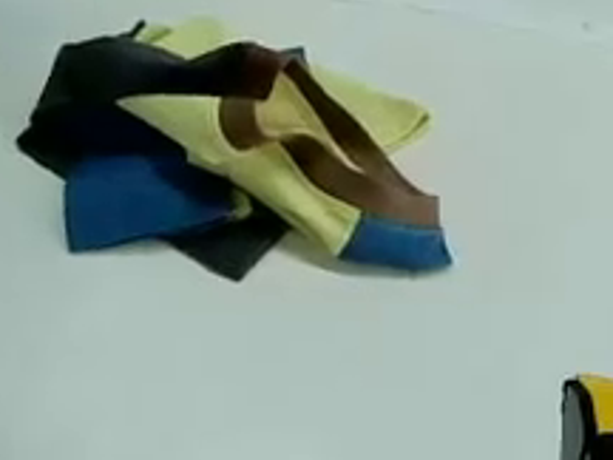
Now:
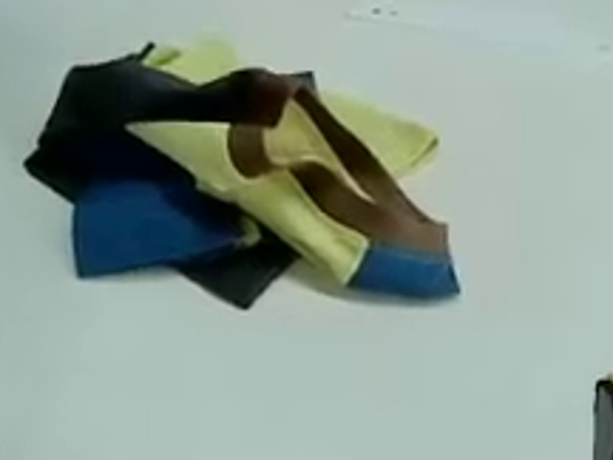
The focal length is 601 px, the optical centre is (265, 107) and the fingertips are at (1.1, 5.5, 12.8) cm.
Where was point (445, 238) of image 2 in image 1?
[435, 210]
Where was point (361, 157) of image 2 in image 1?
[351, 130]
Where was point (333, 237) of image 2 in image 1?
[324, 209]
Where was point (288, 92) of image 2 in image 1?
[278, 65]
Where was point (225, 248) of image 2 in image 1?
[217, 221]
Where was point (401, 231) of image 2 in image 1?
[391, 203]
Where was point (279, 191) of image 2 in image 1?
[270, 163]
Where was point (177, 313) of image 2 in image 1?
[168, 287]
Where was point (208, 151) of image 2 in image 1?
[199, 125]
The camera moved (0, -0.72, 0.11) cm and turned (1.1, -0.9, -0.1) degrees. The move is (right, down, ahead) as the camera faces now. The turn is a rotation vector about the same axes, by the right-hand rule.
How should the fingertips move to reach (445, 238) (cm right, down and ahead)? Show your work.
Same point in image 1: (435, 210)
Lens distortion: too large to triangulate
Depth ~ 29.3 cm
Right of the camera ~ 9.2 cm
Down from the camera ~ 6.7 cm
From the fingertips = (right, down, depth) - fingertips = (9.2, 6.7, 29.3) - (1.1, 5.5, 12.8) = (8.1, 1.2, 16.5) cm
Would closing now pinch that exact spot? no
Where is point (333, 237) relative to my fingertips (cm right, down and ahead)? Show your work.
Same point in image 1: (324, 209)
Lens distortion: small
Without the rotation = (324, 209) rotated by (-1.1, 0.9, 0.1) degrees = (334, 221)
Shift in y = 221 - 237 = -16 px
Pixels from centre = 221 - 107 = 114 px
Depth = (focal length * move down - pixels from centre * move ahead) / shift = (601 * (-0.72) - 114 * 0.11) / (-16) = (-432.72 - 12.54) / (-16) = -445.26 / (-16) = 27.8 cm
Right of the camera ~ 3.2 cm
Down from the camera ~ 6.2 cm
From the fingertips = (right, down, depth) - fingertips = (3.2, 6.2, 27.8) - (1.1, 5.5, 12.8) = (2.1, 0.7, 15.0) cm
Would closing now pinch that exact spot? no
